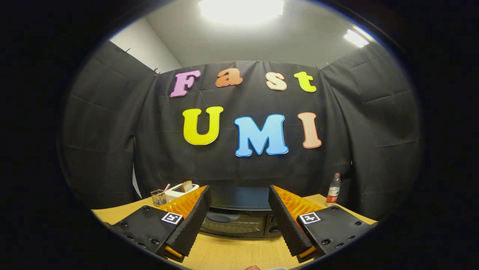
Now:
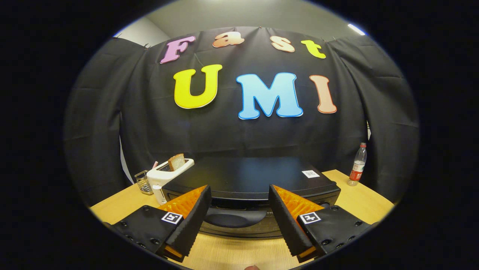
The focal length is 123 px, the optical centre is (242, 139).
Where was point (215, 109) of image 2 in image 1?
[217, 146]
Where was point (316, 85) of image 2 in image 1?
[302, 123]
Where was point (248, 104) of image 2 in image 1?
[243, 144]
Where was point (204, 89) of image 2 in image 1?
[208, 129]
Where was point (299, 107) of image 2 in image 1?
[285, 146]
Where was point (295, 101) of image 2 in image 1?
[281, 141]
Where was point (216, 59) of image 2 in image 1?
[218, 100]
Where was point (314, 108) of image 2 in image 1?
[299, 144]
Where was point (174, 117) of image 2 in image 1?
[183, 149]
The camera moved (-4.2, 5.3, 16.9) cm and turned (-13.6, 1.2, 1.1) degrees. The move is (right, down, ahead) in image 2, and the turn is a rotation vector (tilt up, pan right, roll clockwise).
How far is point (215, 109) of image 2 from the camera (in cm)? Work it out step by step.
Match in image 1: (217, 146)
Lens distortion: too large to triangulate
Depth ≈ 61.8 cm
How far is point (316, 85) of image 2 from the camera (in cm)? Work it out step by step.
Match in image 1: (302, 123)
Lens distortion: too large to triangulate
Depth ≈ 60.7 cm
